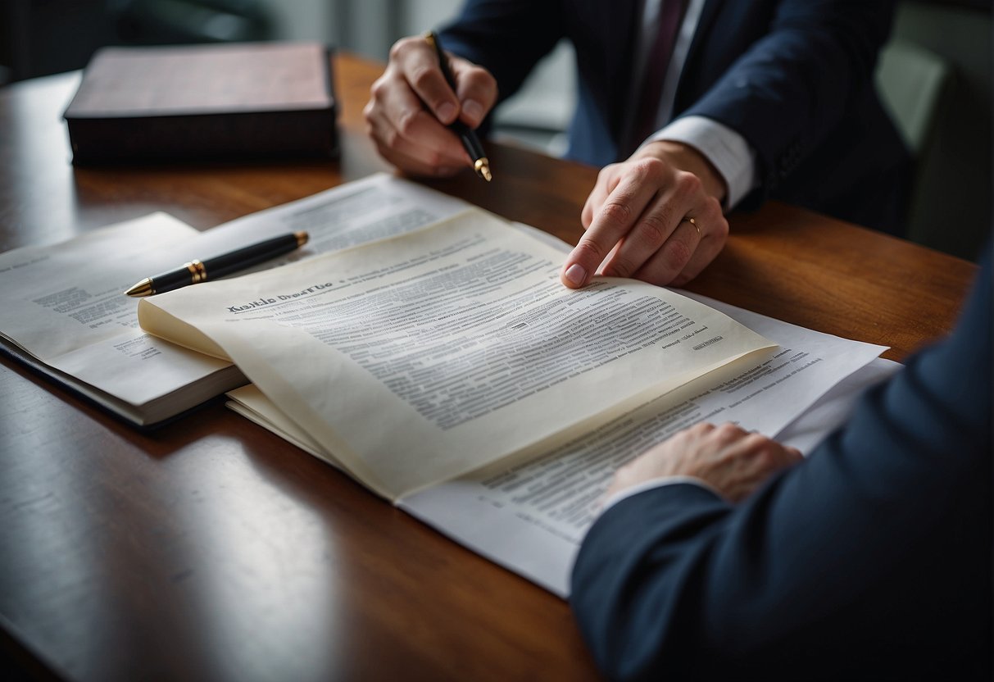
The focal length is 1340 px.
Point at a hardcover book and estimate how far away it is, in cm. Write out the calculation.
Position in the image: (204, 104)
Opposite edges: (66, 111), (333, 97)
Size in pixels = √((333 − 66)² + (111 − 97)²) = 267 px
True size ≈ 20.8 cm
Distance = focal length × true size ÷ size in pixels = 1340 × 20.8 ÷ 267 = 104.4 cm
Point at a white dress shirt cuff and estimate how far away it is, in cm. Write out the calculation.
Position in the image: (655, 485)
Opposite edges: (605, 500), (705, 482)
Size in pixels = √((705 − 605)² + (500 − 482)²) = 102 px
True size ≈ 4.8 cm
Distance = focal length × true size ÷ size in pixels = 1340 × 4.8 ÷ 102 = 63.1 cm
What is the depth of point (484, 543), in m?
0.63
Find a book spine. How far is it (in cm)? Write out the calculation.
Position in the image: (204, 136)
Opposite edges: (70, 140), (337, 134)
Size in pixels = √((337 − 70)² + (140 − 134)²) = 267 px
True size ≈ 20.5 cm
Distance = focal length × true size ÷ size in pixels = 1340 × 20.5 ÷ 267 = 102.9 cm
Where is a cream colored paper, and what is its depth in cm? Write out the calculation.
Position in the image: (447, 348)
Opposite edges: (143, 323), (769, 343)
Size in pixels = √((769 − 143)² + (343 − 323)²) = 626 px
True size ≈ 34.7 cm
Distance = focal length × true size ÷ size in pixels = 1340 × 34.7 ÷ 626 = 74.3 cm
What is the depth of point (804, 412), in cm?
70.9
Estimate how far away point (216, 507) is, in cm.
65.1
